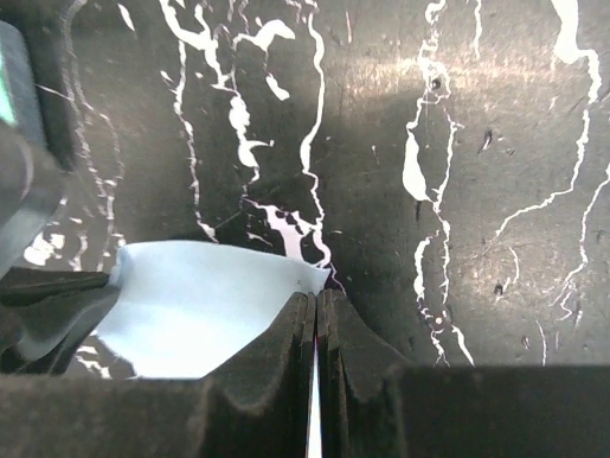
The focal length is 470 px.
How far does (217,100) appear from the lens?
196 millimetres

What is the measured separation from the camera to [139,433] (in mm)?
32

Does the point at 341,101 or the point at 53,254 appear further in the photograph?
the point at 53,254

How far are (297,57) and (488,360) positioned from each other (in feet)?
0.491

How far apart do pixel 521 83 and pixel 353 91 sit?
0.063m

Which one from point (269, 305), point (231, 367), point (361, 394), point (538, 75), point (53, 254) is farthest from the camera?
point (53, 254)

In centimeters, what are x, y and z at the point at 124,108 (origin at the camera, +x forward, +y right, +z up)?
(20.5, -7.7, 5.2)

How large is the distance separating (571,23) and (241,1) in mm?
123

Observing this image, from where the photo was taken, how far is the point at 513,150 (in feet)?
0.578

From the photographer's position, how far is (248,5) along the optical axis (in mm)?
185

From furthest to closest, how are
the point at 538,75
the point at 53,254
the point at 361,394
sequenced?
the point at 53,254, the point at 538,75, the point at 361,394

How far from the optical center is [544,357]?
0.191 meters

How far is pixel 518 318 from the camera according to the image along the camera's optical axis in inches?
7.48

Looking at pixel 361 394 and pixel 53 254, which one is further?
pixel 53 254

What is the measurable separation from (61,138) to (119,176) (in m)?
0.032

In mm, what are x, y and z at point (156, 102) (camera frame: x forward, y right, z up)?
(202, -63, 53)

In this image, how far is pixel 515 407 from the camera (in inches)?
1.22

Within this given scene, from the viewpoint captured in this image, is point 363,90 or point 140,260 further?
point 140,260

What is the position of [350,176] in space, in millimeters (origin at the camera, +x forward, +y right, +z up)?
(192, 19, 22)

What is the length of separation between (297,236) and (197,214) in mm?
46

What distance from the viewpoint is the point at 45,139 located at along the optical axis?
217 mm

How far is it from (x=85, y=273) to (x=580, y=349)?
0.678 ft

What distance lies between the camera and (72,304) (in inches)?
6.44
